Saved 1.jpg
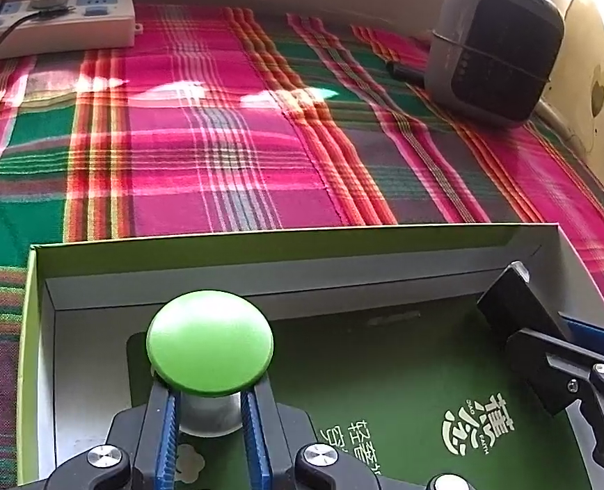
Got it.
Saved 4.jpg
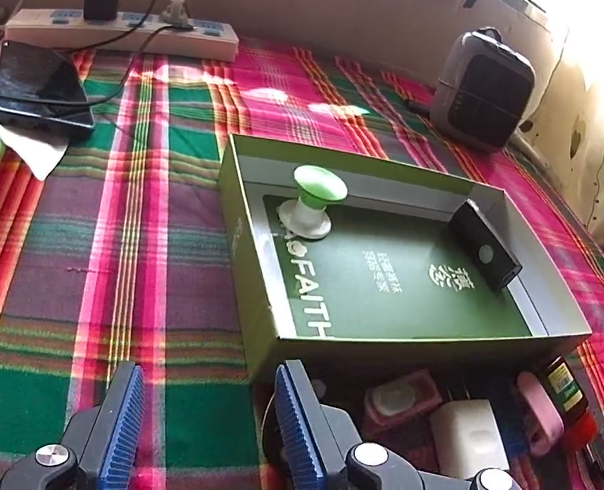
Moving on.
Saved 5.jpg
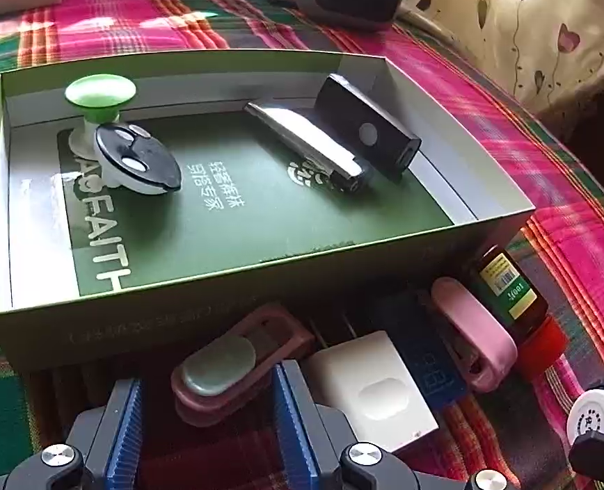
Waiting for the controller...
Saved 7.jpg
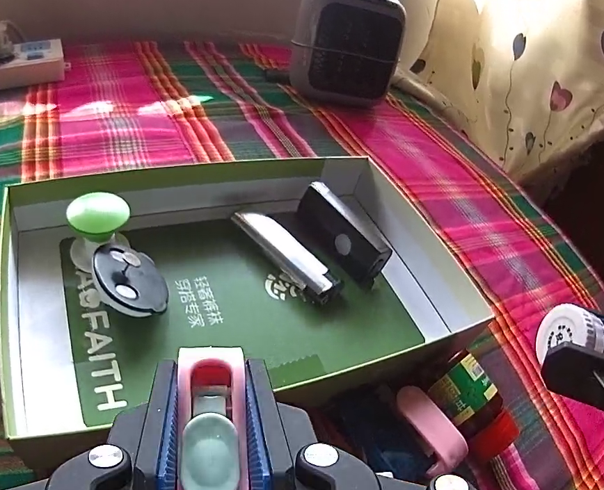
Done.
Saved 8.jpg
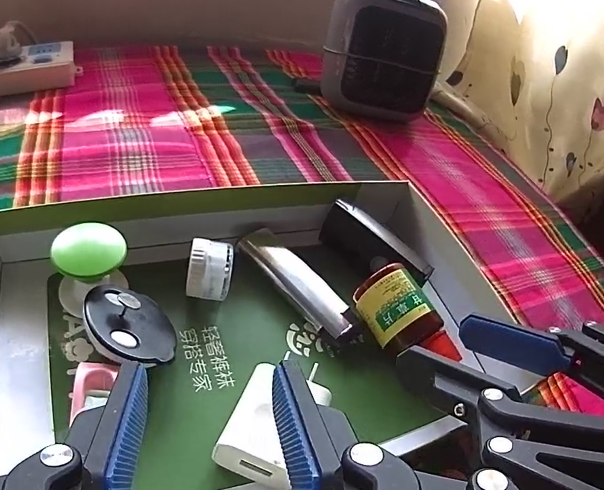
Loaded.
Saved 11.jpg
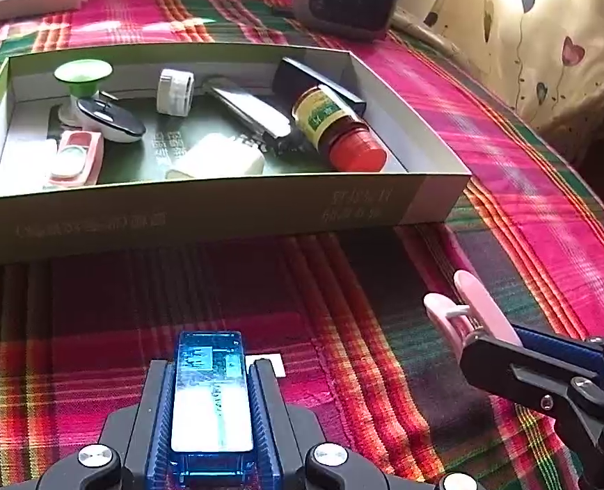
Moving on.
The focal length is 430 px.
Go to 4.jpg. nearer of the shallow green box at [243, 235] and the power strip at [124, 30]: shallow green box
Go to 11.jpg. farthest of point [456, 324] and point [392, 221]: point [392, 221]
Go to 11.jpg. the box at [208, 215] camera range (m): 0.17
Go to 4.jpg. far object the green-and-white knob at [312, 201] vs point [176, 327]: green-and-white knob at [312, 201]
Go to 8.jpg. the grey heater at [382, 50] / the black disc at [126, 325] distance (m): 0.34
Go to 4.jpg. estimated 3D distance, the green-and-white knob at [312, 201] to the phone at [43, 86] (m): 0.21
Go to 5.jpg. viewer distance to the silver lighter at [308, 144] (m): 0.22
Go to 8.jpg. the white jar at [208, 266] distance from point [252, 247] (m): 0.04
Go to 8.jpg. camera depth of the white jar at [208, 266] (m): 0.19
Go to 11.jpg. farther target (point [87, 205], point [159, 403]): point [87, 205]
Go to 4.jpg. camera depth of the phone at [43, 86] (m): 0.26
